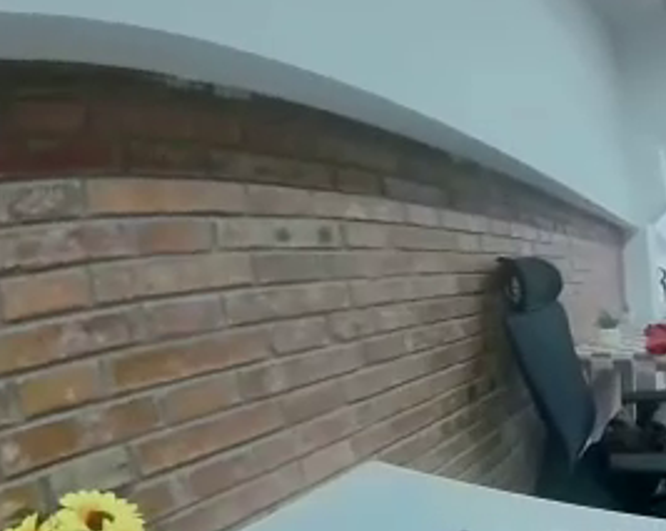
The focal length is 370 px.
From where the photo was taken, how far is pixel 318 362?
0.680m

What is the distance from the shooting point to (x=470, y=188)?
1040mm

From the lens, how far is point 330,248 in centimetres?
74.1

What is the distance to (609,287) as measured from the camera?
1862 millimetres

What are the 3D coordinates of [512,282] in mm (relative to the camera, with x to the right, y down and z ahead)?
(480, 34, 958)

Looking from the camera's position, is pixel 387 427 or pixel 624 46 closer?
pixel 387 427

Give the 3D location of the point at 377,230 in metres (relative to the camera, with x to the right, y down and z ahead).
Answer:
(0.091, -0.074, 0.815)

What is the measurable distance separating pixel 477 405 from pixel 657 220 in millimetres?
2229

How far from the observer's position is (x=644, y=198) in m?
2.043

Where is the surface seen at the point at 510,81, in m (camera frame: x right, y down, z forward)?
(0.462, -0.567, 1.007)

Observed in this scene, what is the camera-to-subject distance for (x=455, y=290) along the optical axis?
934 mm

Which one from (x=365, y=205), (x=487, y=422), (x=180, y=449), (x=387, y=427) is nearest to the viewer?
(x=180, y=449)

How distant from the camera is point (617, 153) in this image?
5.991 feet

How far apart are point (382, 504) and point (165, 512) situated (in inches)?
12.49

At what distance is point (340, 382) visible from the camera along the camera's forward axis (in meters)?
0.696

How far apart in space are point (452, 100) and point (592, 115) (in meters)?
1.275

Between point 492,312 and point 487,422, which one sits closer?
point 487,422

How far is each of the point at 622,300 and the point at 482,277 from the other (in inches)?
72.00

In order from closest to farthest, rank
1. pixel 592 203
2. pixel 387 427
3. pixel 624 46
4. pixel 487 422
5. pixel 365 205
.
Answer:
pixel 387 427
pixel 365 205
pixel 487 422
pixel 592 203
pixel 624 46

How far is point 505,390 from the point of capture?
39.64 inches

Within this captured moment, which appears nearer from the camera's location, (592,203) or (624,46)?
(592,203)

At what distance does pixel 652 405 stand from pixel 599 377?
13.07 inches

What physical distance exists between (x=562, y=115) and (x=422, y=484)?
1393 mm
